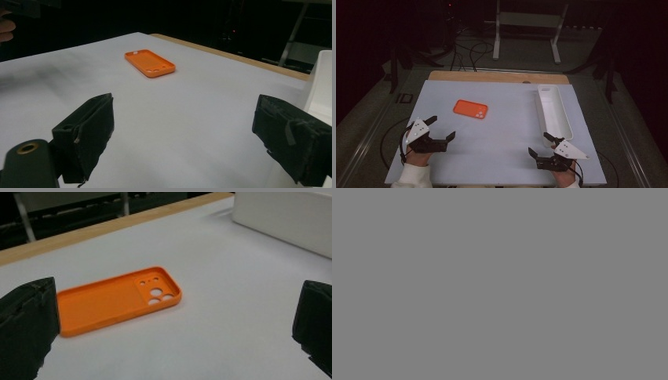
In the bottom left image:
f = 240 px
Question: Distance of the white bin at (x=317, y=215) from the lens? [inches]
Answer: The white bin at (x=317, y=215) sits 14.9 inches from the camera.

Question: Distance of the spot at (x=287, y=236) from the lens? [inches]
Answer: The spot at (x=287, y=236) sits 16.9 inches from the camera.

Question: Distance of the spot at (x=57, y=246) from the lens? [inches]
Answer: The spot at (x=57, y=246) sits 17.5 inches from the camera.

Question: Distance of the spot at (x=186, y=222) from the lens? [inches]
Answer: The spot at (x=186, y=222) sits 19.9 inches from the camera.

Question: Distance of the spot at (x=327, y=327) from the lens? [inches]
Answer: The spot at (x=327, y=327) sits 2.7 inches from the camera.

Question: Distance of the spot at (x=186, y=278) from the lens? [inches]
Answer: The spot at (x=186, y=278) sits 13.7 inches from the camera.

